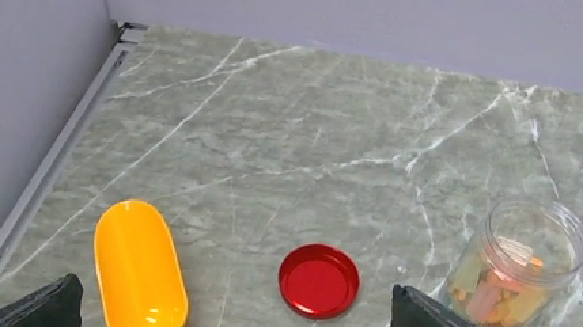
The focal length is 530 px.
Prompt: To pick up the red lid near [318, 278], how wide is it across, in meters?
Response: 0.064 meters

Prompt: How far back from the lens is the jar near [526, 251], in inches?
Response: 13.5 inches

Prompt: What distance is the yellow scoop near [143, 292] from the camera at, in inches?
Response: 15.1 inches

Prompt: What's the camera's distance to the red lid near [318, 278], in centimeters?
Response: 43.8 centimeters

